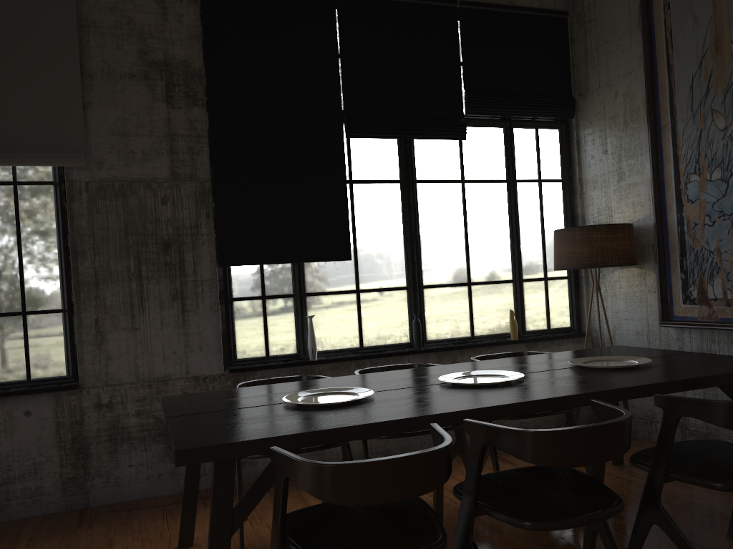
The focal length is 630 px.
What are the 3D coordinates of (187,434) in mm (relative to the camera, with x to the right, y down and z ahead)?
(-825, 644, 2930)

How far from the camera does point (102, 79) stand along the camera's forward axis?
517cm

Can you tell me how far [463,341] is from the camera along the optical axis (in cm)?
634

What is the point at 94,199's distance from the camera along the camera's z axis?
5141mm

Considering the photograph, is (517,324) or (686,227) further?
(517,324)

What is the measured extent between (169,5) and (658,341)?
17.3ft

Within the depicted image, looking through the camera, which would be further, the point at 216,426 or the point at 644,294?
the point at 644,294

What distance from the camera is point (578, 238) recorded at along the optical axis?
575cm

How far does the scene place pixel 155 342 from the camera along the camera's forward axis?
208 inches

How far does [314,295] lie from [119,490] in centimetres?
231

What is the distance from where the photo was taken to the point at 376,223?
6066mm

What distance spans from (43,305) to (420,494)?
3937 mm

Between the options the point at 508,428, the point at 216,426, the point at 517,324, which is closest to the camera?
the point at 508,428

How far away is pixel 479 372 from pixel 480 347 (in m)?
2.16

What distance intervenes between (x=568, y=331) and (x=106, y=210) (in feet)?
15.4

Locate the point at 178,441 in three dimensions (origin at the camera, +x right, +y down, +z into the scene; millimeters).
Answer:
(-827, 646, 2793)

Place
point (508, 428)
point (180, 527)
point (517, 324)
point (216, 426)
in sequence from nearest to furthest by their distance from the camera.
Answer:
point (508, 428)
point (216, 426)
point (180, 527)
point (517, 324)

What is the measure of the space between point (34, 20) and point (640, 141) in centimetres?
530

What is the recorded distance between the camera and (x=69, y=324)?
513 centimetres

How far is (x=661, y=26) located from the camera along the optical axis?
5.53 metres

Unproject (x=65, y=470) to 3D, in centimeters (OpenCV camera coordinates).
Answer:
(-239, 139, 505)

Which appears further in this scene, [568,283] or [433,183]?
[568,283]

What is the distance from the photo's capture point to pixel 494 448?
4797 millimetres
